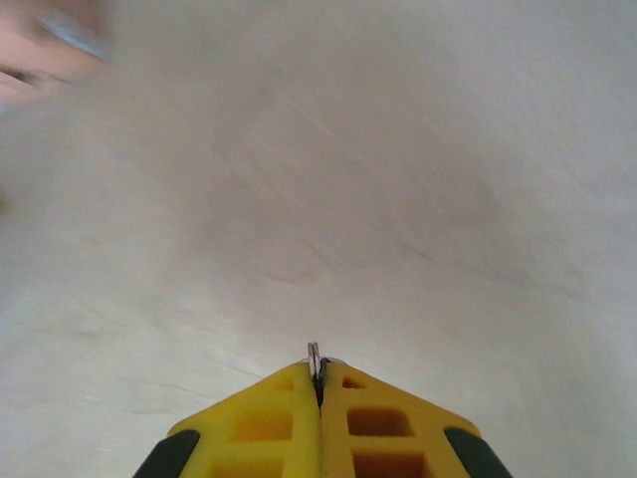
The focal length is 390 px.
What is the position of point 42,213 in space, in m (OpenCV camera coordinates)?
(-0.156, -0.015, 0.223)

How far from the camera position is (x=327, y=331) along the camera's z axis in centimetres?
17.5

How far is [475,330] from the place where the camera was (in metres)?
0.155

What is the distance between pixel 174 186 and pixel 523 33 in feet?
0.522

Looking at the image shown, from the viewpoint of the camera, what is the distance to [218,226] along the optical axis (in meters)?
0.186

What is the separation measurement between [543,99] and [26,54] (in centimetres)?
21.5

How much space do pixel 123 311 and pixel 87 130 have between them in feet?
0.321

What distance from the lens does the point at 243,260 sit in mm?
184

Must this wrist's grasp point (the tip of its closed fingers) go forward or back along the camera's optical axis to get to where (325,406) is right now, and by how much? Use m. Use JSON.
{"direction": "back", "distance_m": 0.023}

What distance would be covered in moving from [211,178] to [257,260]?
0.044 meters

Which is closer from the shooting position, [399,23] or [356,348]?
[399,23]

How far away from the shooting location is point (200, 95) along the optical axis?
0.180 metres

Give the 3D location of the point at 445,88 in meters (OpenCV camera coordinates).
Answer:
(0.050, -0.058, 0.147)

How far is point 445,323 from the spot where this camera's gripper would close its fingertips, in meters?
0.083

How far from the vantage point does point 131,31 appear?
0.188 metres

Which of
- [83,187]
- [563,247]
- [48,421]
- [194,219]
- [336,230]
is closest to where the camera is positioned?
[563,247]

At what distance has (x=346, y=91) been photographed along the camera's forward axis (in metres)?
0.159

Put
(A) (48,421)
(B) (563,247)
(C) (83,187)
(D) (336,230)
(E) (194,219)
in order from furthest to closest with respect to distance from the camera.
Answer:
1. (A) (48,421)
2. (C) (83,187)
3. (E) (194,219)
4. (D) (336,230)
5. (B) (563,247)

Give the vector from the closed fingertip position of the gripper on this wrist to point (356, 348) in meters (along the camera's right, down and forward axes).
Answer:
(0.017, 0.012, 0.079)

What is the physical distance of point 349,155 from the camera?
6.38 inches

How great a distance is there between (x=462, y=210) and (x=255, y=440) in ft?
0.376

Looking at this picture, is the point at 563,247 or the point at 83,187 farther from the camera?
the point at 83,187

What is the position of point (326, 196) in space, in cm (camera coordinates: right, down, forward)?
(0.6, -1.9, 16.7)

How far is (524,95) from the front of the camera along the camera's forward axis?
0.456 feet

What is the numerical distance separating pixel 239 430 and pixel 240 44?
0.520 feet

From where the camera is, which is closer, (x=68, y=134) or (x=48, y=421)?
(x=68, y=134)

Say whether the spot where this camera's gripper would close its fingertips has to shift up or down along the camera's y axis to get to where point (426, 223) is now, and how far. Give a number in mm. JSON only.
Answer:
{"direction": "up", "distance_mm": 42}
